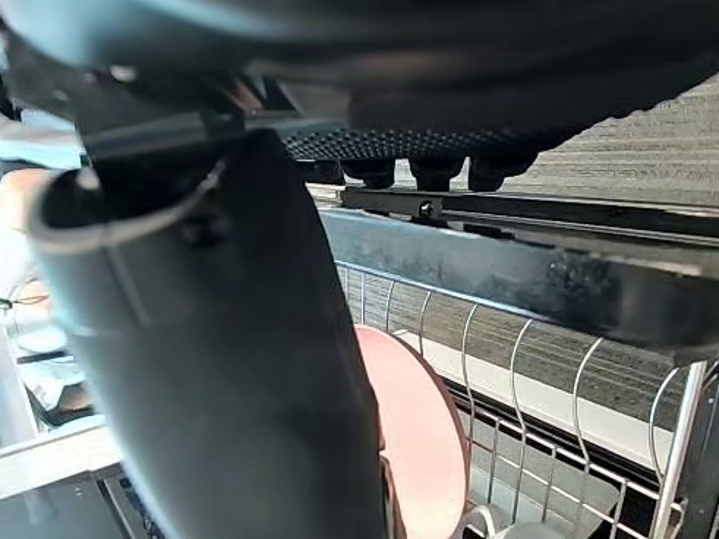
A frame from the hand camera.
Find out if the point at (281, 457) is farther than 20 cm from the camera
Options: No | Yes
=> No
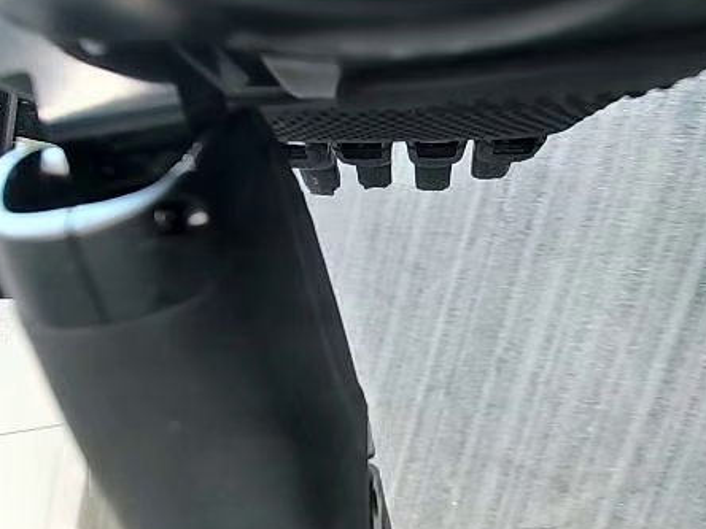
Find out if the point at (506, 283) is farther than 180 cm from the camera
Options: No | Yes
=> No
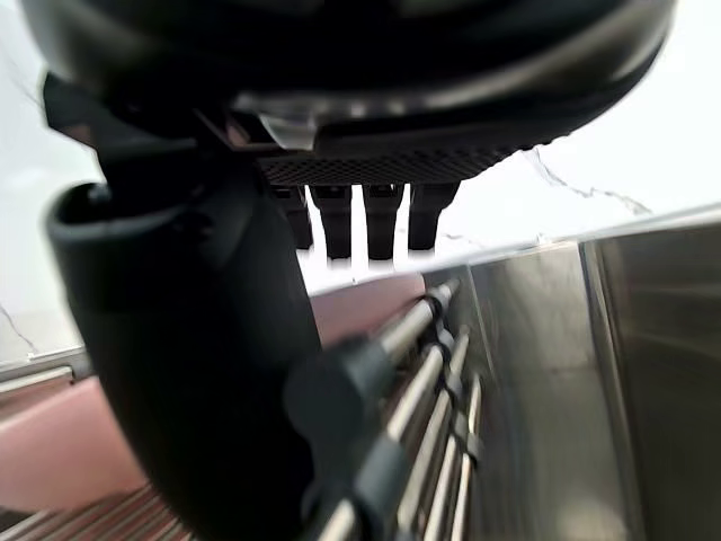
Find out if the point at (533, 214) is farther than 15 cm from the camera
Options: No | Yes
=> Yes
